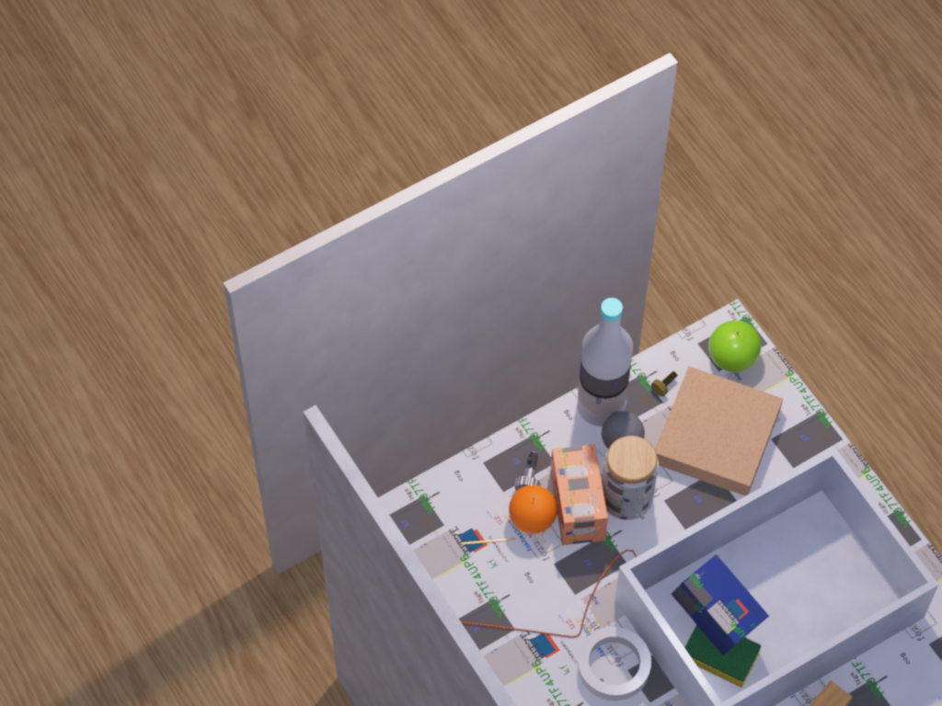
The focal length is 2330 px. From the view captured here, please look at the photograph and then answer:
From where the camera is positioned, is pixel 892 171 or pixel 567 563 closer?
pixel 567 563

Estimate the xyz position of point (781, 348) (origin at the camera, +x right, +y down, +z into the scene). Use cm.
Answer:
(58.8, -0.8, 441.3)

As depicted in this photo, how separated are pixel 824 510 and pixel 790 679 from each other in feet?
1.06

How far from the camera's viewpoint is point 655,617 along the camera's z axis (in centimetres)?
333.1

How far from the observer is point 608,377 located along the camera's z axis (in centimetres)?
347.9

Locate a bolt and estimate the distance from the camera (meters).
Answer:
[662, 384], 3.623 meters

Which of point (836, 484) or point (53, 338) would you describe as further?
point (53, 338)

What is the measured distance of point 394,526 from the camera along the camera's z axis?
3134 mm

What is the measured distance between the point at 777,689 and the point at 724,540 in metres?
0.27

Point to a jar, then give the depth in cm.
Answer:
(629, 477), 342.3 cm

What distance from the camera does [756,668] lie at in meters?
3.42

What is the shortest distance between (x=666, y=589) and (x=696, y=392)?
1.059 feet

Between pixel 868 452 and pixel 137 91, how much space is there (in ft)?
5.34

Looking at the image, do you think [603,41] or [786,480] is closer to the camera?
[786,480]

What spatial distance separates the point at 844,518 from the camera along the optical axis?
353.6cm

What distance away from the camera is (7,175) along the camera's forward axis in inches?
181.21

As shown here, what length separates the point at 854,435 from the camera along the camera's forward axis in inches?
170.21

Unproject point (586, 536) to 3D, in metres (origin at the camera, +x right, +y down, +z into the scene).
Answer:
(0.173, 0.276, 3.499)

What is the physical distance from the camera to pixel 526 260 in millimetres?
3762
